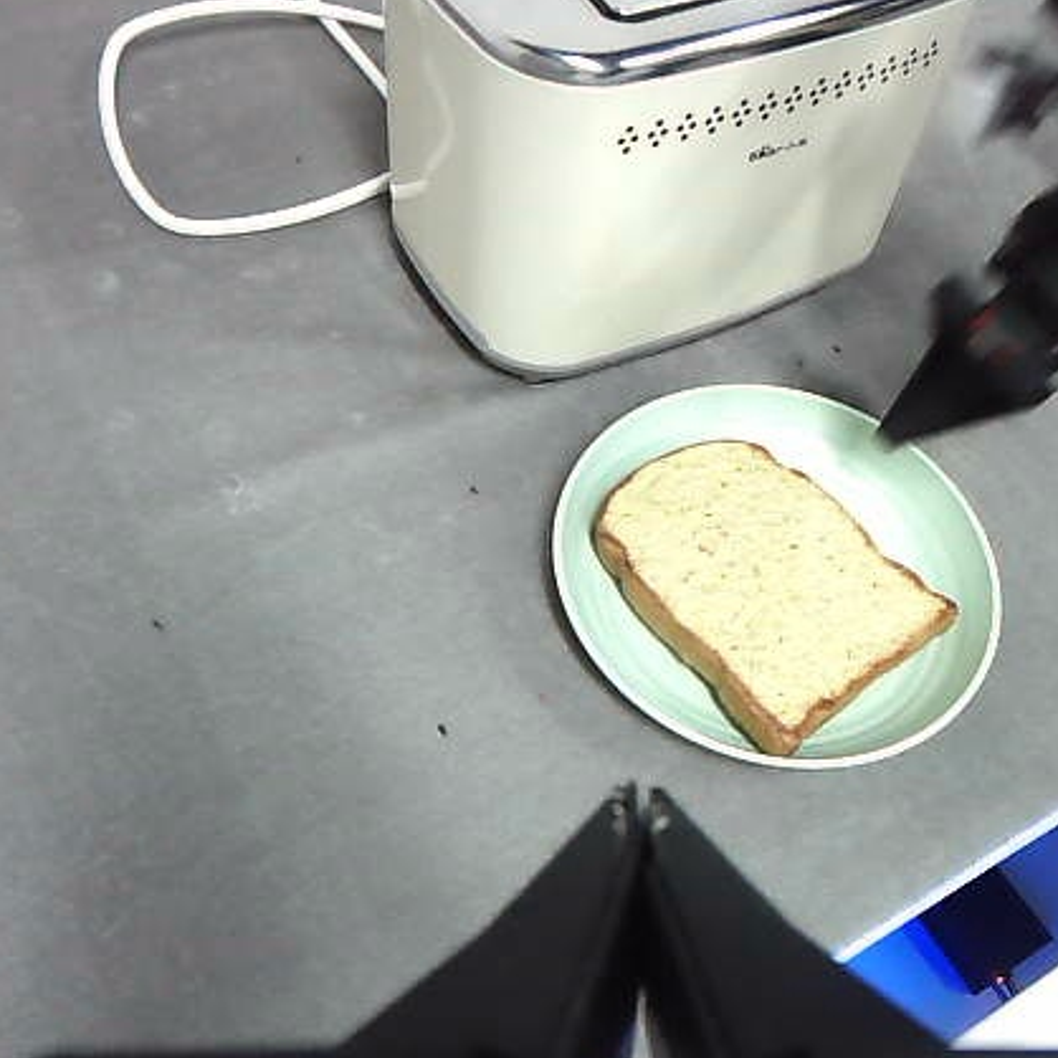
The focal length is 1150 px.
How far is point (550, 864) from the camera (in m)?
0.109
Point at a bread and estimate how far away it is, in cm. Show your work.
Position in the image: (730, 553)
Edges: (660, 458), (864, 686)
Size in the image = √((864 − 660)² + (686 − 458)²) = 306 px
Actual size ≈ 13.9 cm
Distance = focal length × actual size ÷ size in the image = 1150 × 13.9 ÷ 306 = 52.2 cm
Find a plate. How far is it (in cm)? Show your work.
Position in the image: (892, 489)
Edges: (555, 577), (995, 577)
Size in the image = 995 − 555 = 440 px
Actual size ≈ 19.6 cm
Distance = focal length × actual size ÷ size in the image = 1150 × 19.6 ÷ 440 = 51.2 cm
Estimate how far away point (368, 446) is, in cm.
53.4
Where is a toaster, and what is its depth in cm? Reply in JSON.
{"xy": [634, 168], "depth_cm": 45.3}
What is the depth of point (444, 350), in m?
0.571
